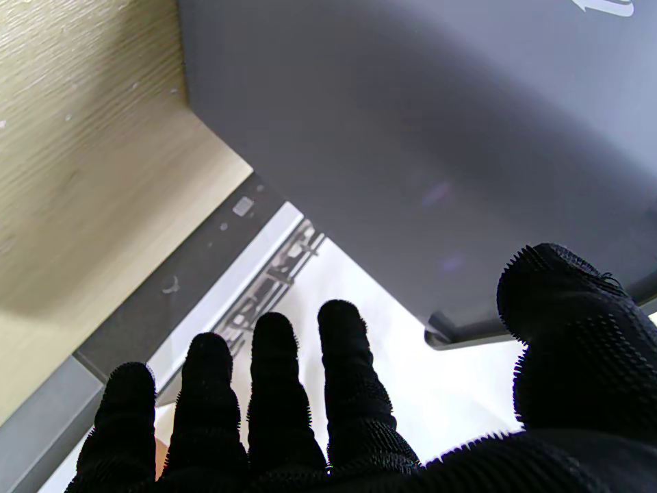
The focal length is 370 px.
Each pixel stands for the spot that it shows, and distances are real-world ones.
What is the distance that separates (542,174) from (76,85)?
211 millimetres

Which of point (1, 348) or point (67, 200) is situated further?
point (1, 348)

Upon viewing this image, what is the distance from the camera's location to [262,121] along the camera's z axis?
8.98 inches

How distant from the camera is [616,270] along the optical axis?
0.145m

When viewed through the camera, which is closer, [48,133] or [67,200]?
[48,133]

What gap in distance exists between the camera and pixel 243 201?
0.500 m

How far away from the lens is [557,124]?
0.135 metres

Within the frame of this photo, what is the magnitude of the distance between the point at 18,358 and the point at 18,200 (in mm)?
193

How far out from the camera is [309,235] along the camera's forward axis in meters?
0.497

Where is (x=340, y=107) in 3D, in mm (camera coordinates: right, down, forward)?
(5, -67, 182)

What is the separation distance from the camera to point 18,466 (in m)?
0.349

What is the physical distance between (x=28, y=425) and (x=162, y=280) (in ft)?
0.655

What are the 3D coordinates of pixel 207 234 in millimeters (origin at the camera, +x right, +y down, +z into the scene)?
(-157, -15, 472)

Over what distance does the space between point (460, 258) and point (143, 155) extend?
223 mm

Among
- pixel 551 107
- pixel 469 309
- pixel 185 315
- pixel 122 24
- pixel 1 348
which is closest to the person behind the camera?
pixel 551 107

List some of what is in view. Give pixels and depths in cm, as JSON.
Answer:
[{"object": "bin wall", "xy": [456, 137], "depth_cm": 15.5}]

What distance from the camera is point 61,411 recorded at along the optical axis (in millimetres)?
374

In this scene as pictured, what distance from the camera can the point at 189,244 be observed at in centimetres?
46.3
